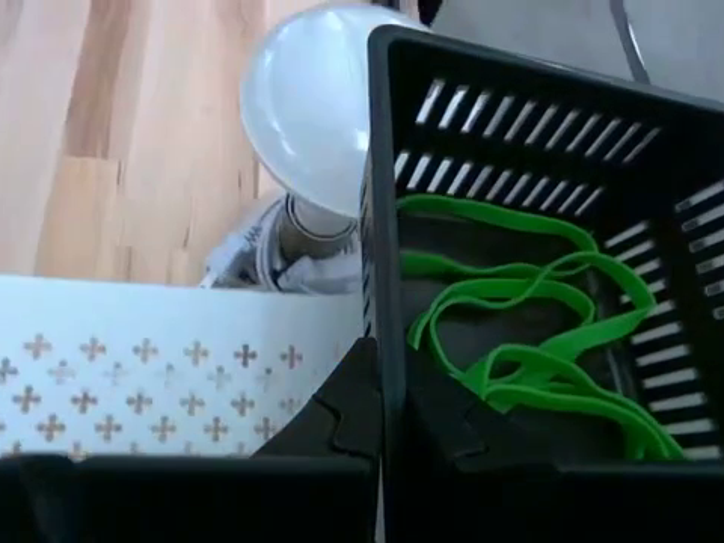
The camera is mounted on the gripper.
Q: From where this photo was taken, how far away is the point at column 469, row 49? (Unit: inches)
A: 5.3 inches
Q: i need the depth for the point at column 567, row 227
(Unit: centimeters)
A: 18.4 centimeters
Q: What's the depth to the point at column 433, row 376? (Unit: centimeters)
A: 8.4 centimeters
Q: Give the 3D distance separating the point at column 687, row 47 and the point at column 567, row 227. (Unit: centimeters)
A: 237.3 centimeters
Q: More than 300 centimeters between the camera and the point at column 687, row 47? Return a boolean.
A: false
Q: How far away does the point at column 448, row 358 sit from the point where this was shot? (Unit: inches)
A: 6.3 inches
